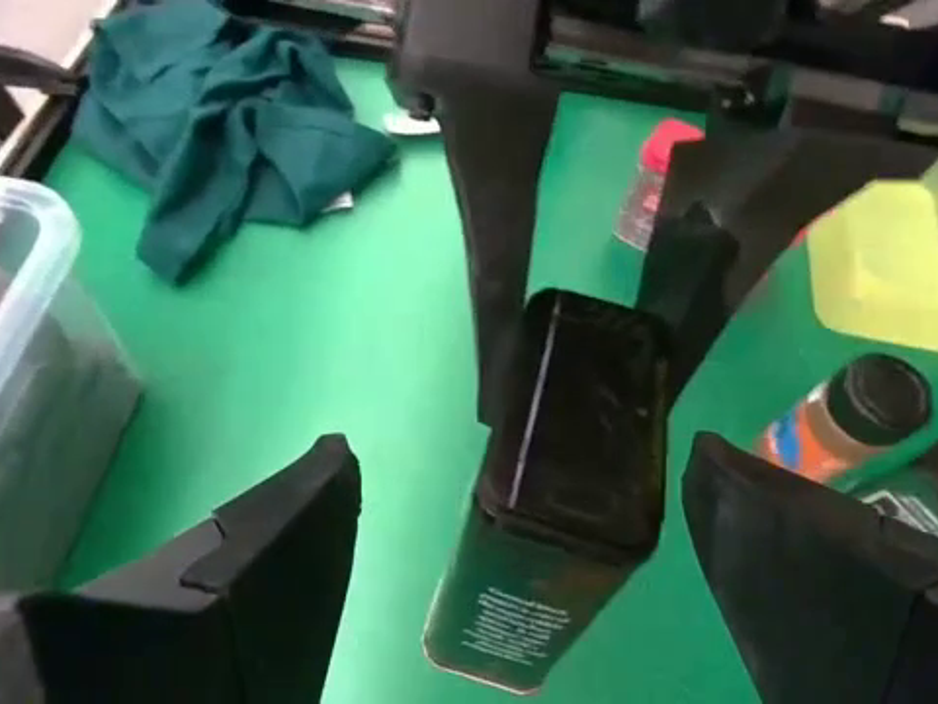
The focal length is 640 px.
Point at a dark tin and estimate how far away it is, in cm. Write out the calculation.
Location: (565, 517)
Opposite edges: (481, 472), (659, 527)
Span in pixels = sqrt((659 - 481)^2 + (527 - 472)^2) = 186 px
Real span ≈ 3.0 cm
Depth = focal length * real span / span in pixels = 640 * 3.0 / 186 = 10.3 cm
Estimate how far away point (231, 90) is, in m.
0.472
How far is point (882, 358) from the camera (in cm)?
31.8
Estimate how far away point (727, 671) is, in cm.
34.3
